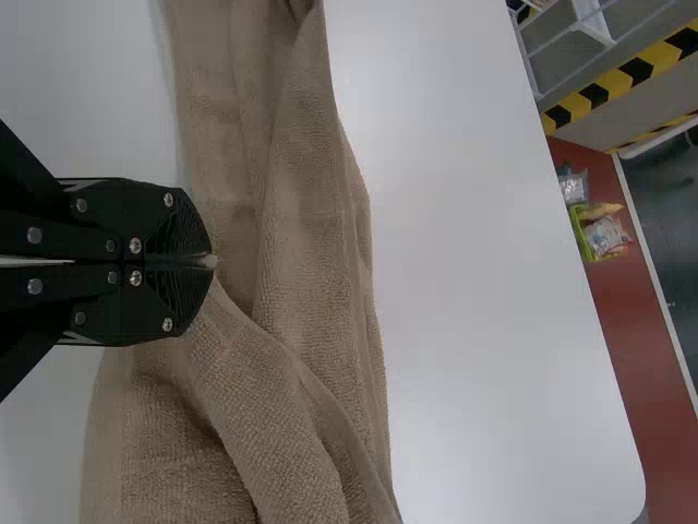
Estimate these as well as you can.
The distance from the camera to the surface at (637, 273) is 248.1 centimetres.
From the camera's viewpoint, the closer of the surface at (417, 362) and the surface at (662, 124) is the surface at (417, 362).
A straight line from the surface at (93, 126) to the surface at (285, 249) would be 13.2 centimetres long.
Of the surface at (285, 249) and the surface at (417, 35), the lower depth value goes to the surface at (285, 249).
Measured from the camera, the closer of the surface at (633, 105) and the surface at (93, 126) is the surface at (93, 126).
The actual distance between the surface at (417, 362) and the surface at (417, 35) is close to 34.1 centimetres.
